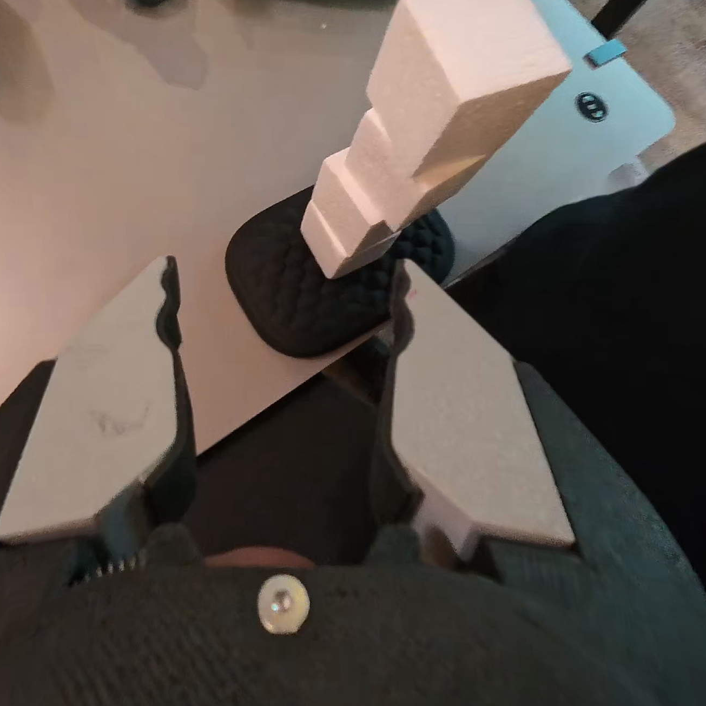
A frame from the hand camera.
### Could you tell me how far apart pixel (380, 497) and pixel (270, 319) really are?
~25.6 centimeters

### Work out how far pixel (114, 69) is from the camera's viewpoint.
~33.7 centimeters

### I'd like the distance from the camera to pixel (640, 334).
~25.3 centimeters

### the camera and pixel (270, 319) less than 40 centimeters apart?
yes

### How far does pixel (380, 497) lie from the point of view of this shot?
~8.1 centimeters

